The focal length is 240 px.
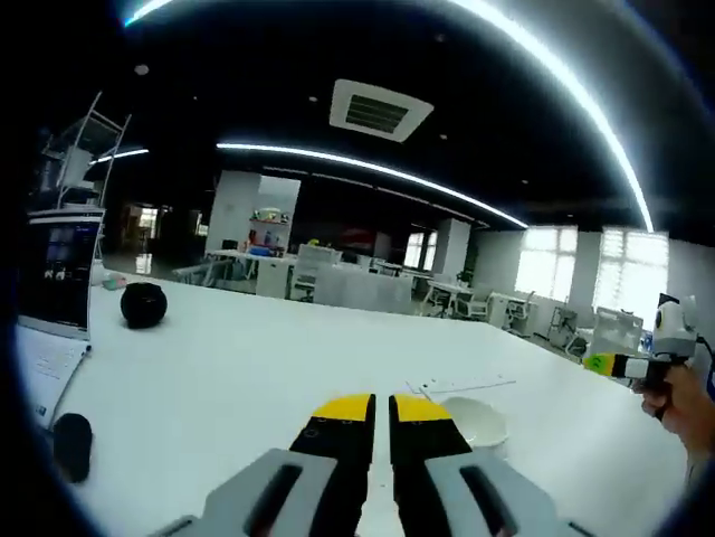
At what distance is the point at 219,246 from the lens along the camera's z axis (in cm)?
427.2

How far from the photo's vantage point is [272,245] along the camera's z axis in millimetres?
3486

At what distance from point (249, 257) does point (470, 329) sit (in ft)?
9.075

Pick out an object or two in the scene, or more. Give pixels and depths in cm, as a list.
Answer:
- white tabletop (258, 358): 39.7 cm

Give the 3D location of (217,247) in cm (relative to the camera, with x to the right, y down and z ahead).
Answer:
(-347.3, -85.9, 426.3)

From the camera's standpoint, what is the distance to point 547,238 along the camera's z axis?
421.4cm

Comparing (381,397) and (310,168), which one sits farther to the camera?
(310,168)

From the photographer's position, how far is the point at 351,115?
2012 millimetres

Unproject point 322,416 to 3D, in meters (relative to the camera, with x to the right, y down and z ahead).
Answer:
(-0.022, 0.053, 0.084)

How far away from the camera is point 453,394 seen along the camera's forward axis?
0.400 m

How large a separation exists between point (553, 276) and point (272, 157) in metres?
6.183

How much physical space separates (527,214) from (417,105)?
147.83 inches

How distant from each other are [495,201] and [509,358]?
4.363 metres

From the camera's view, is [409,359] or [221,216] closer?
[409,359]

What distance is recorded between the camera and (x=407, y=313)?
1134mm

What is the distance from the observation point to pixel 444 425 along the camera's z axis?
7.8cm

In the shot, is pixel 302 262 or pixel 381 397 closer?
pixel 381 397

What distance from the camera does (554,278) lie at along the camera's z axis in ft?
12.995
